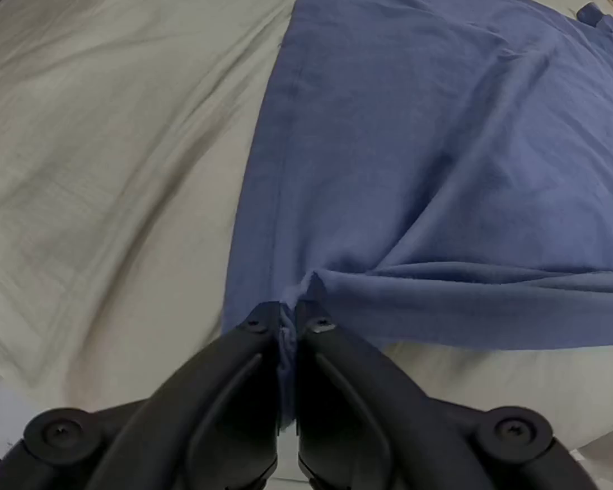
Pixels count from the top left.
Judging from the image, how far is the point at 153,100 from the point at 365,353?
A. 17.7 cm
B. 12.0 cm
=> A
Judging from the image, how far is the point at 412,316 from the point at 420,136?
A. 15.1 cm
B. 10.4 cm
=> B
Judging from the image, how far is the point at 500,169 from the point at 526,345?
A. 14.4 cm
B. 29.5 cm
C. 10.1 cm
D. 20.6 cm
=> C
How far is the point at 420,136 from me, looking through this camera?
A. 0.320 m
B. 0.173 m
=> B
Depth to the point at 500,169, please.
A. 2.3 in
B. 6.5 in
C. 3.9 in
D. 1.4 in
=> B
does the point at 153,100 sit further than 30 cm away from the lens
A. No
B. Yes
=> A
